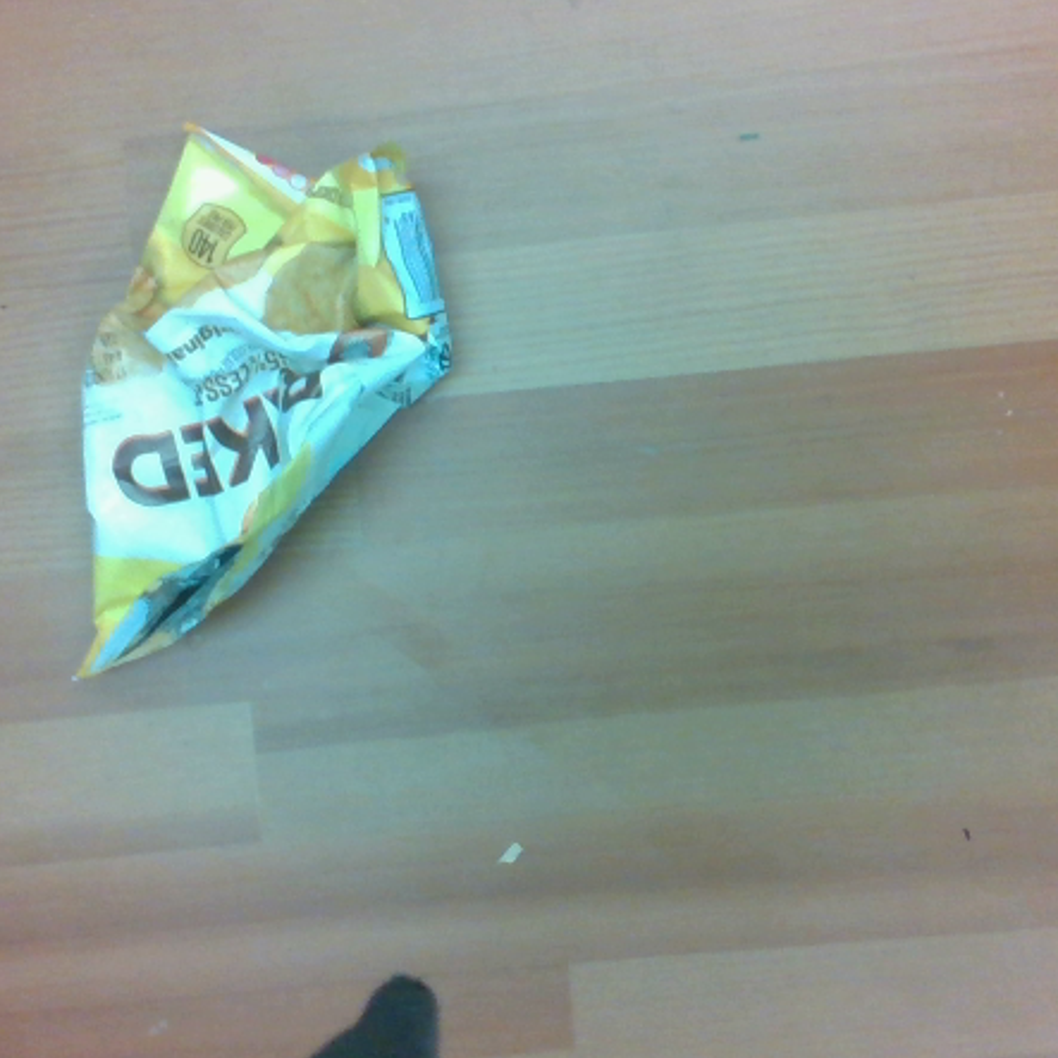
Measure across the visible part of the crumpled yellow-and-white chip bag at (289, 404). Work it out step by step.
True size ≈ 9.2 cm
Edge pixels: (84, 401), (404, 406)
Size in the image = √((404 - 84)² + (406 - 401)²) = 320 px
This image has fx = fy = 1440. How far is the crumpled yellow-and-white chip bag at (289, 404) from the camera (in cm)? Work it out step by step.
Depth = focal length × true size / size in the image = 1440 × 9.2 / 320 = 41.4 cm
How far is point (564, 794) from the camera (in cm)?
43.7
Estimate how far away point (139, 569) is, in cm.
42.2
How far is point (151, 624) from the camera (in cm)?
42.1
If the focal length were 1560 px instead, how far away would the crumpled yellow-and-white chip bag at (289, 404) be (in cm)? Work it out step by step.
Depth = focal length × true size / size in the image = 1560 × 9.2 / 320 = 44.8 cm
